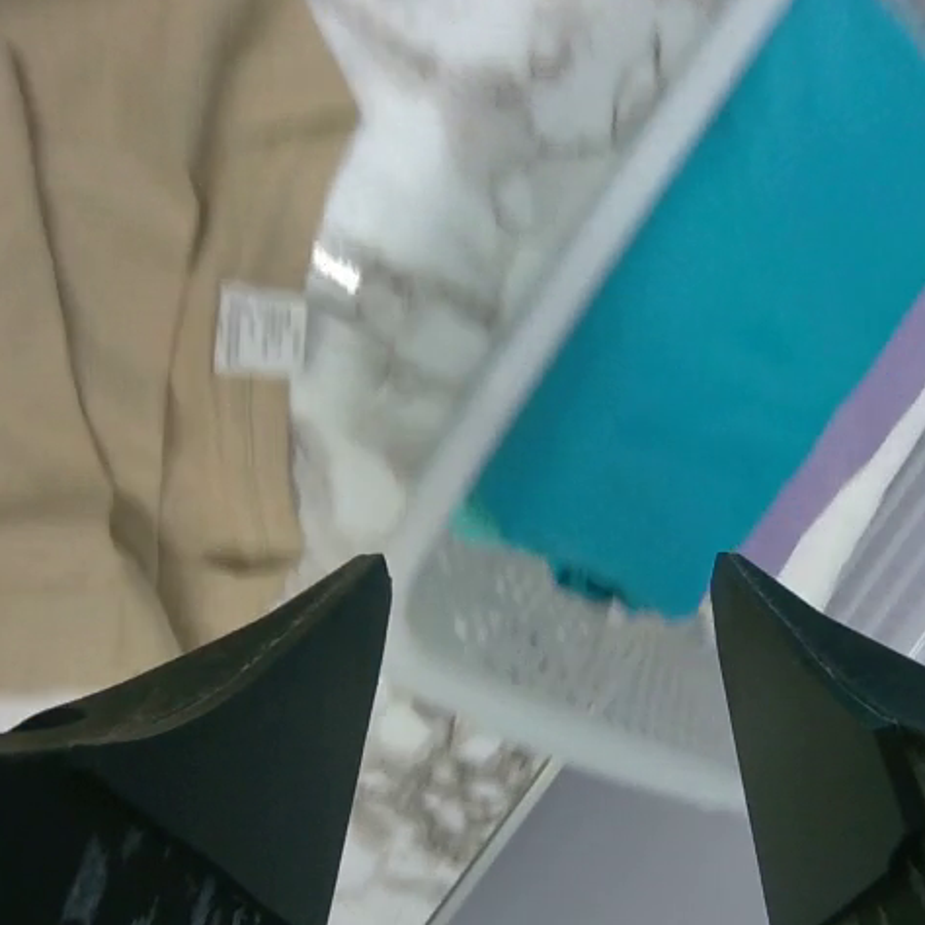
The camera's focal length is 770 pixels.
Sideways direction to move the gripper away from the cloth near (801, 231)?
left
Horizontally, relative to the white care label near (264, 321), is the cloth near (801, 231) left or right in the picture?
right
